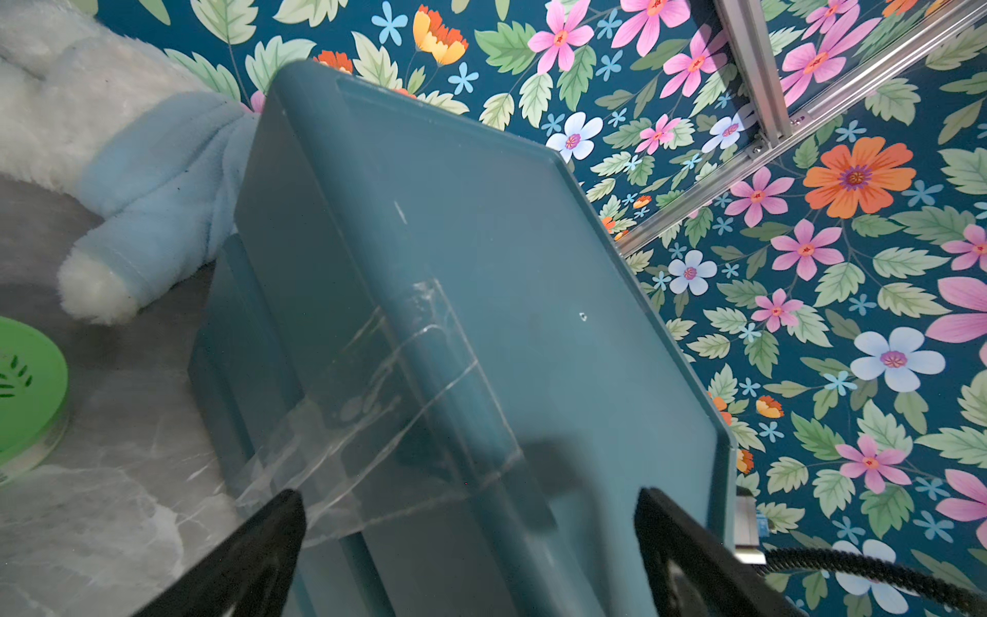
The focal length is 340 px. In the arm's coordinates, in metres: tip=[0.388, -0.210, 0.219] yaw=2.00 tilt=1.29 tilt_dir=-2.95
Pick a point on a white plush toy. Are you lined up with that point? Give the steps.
White plush toy: at (118, 131)
Where the gripper would land if lowered straight down: (477, 505)
Gap right in the image ≈ -0.176 m
Gap up in the image ≈ 0.182 m
Image right, in the arm's axes = (cos(yaw), sin(yaw)) = (cos(2.00), sin(2.00)) = (-0.416, 0.909)
Image up, in the arm's axes = (-sin(yaw), cos(yaw)) = (-0.909, -0.416)
Move = gap right × image right + gap up × image up = -0.176 × (-0.416, 0.909) + 0.182 × (-0.909, -0.416) = (-0.092, -0.236) m
Goal = tip + move = (0.388, -0.210) + (-0.092, -0.236) = (0.296, -0.446) m
Length of the move = √((-0.092)² + (-0.236)²) = 0.253 m
Lined up (within 0.02 m)? 0.253 ≥ 0.02, so no
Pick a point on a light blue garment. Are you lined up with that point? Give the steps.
Light blue garment: at (162, 178)
Where the gripper would land if lowered straight down: (477, 505)
Gap right in the image ≈ -0.149 m
Gap up in the image ≈ 0.172 m
Image right, in the arm's axes = (cos(yaw), sin(yaw)) = (cos(2.00), sin(2.00)) = (-0.416, 0.909)
Image up, in the arm's axes = (-sin(yaw), cos(yaw)) = (-0.909, -0.416)
Move = gap right × image right + gap up × image up = -0.149 × (-0.416, 0.909) + 0.172 × (-0.909, -0.416) = (-0.094, -0.207) m
Goal = tip + move = (0.388, -0.210) + (-0.094, -0.207) = (0.294, -0.417) m
Length of the move = √((-0.094)² + (-0.207)²) = 0.227 m
Lined up (within 0.02 m)? 0.227 ≥ 0.02, so no
